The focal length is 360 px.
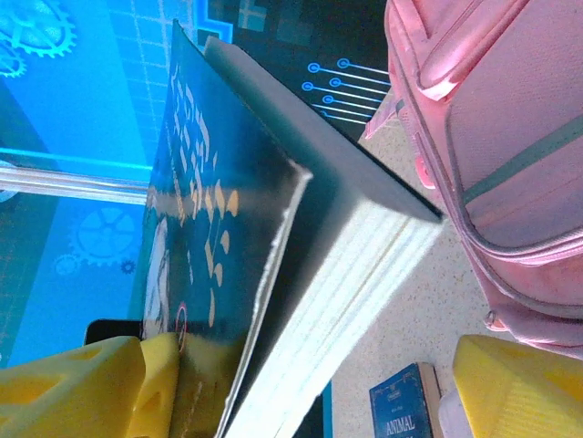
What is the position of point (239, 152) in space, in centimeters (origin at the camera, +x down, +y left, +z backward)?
(-1.5, 1.1, -7.6)

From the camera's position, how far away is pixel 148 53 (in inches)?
19.96

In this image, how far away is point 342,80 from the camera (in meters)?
0.540

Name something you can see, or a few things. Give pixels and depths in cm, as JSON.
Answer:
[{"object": "bag", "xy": [510, 155], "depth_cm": 19.1}, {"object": "book", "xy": [273, 237], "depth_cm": 5.6}]

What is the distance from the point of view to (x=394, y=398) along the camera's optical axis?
0.408m

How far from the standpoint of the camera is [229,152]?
8.4cm

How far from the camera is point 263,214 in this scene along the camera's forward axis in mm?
61

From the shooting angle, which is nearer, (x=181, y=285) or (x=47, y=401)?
(x=47, y=401)

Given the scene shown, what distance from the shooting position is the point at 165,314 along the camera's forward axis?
139 millimetres

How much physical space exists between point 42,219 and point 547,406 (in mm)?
927

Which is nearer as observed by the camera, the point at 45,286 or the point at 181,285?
the point at 181,285

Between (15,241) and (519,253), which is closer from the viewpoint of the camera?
(519,253)

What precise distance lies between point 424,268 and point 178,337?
1.145 ft

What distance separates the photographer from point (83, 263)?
0.756 metres

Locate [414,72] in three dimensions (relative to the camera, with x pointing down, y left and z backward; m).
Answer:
(-0.132, -0.107, -0.311)

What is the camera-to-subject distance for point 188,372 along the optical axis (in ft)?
0.314

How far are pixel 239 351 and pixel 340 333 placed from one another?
1.9 cm
